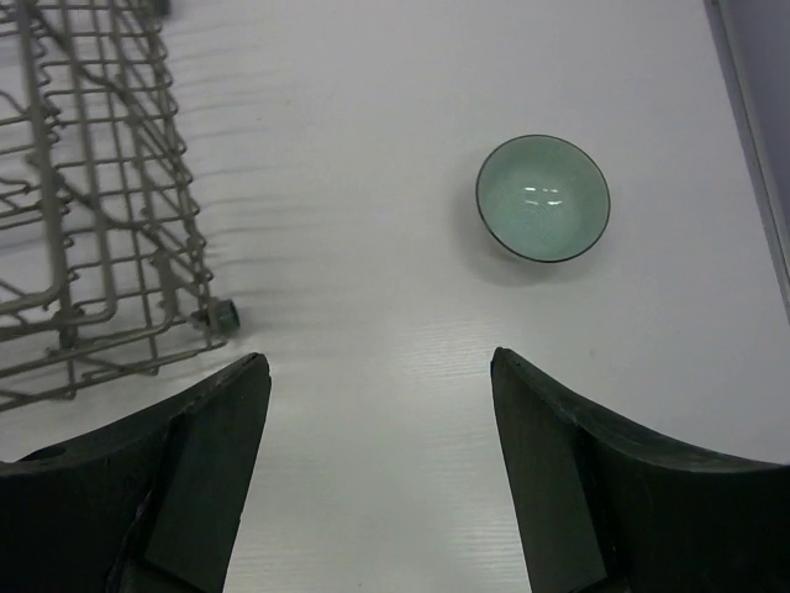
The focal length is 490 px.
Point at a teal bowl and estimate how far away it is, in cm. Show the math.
Location: (544, 204)
Edge pixels: (494, 150), (590, 246)
Size in pixels = √((590 - 494)² + (246 - 150)²) = 136 px
Physical size ≈ 11.2 cm
Depth = focal length × physical size / size in pixels = 490 × 11.2 / 136 = 40.4 cm
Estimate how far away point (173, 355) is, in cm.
40.0
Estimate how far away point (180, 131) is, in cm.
45.0
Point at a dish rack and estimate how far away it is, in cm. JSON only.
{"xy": [64, 284], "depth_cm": 17.3}
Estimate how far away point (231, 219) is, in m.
0.434
